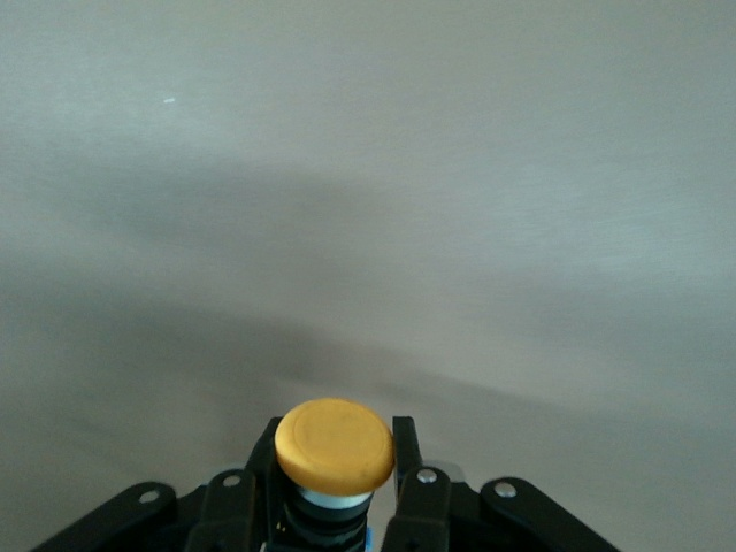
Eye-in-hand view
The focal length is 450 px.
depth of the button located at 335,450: 0.133 m
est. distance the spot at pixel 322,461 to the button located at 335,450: 0.006 m
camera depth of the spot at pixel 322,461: 0.129 m
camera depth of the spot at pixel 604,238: 0.208 m
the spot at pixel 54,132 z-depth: 0.216 m
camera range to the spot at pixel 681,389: 0.216 m
